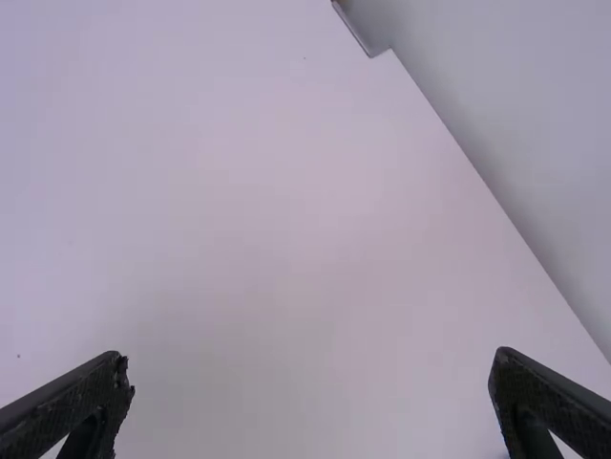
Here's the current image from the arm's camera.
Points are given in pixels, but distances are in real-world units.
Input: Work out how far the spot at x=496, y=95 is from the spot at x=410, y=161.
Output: Estimated: 0.10 m.
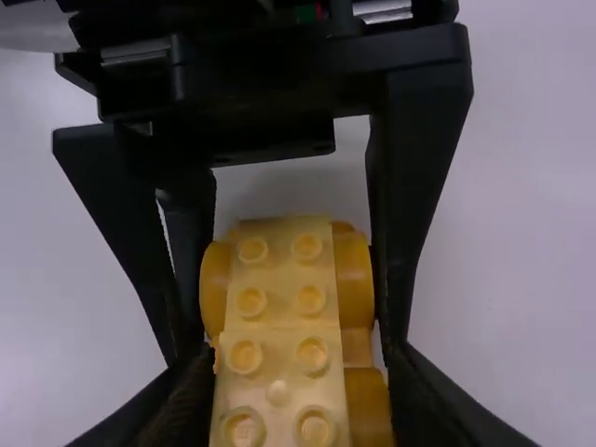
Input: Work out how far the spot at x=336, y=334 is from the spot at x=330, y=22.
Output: Estimated: 0.07 m.
